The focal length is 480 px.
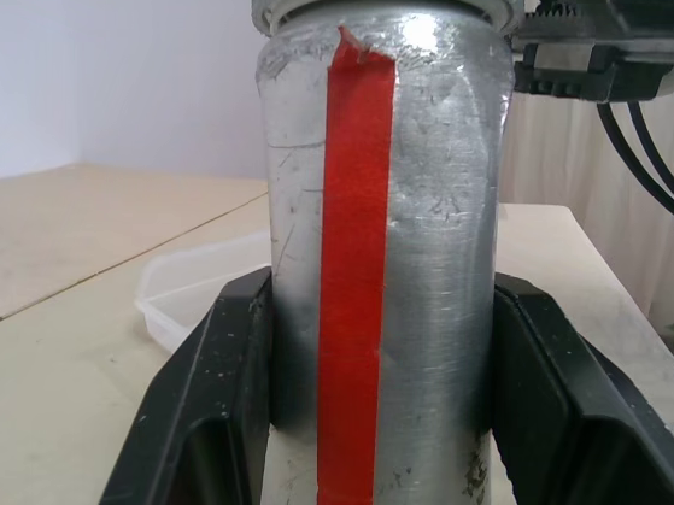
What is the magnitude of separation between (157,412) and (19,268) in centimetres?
32.4

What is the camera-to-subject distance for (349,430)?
73mm

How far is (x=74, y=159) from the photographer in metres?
0.75

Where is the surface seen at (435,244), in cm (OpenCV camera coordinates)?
(1.4, -0.1, 6.9)

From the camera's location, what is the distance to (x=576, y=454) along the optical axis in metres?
0.06

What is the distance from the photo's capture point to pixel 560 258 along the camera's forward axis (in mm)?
379

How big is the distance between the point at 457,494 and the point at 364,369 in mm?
30

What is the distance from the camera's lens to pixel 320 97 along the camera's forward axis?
6.8 cm

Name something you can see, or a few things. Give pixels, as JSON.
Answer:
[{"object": "clear plastic box", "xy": [187, 292]}]

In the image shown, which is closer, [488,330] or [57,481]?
[488,330]

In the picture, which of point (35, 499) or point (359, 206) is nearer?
point (359, 206)

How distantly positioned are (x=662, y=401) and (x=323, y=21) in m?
0.22

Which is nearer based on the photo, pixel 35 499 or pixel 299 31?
pixel 299 31

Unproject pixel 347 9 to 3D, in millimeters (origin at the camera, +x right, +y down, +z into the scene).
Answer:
(1, -34, 66)

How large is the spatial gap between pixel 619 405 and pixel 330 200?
0.05 meters

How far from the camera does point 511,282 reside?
0.08 m

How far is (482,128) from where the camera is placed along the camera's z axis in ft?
0.23

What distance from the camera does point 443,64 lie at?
0.218 ft
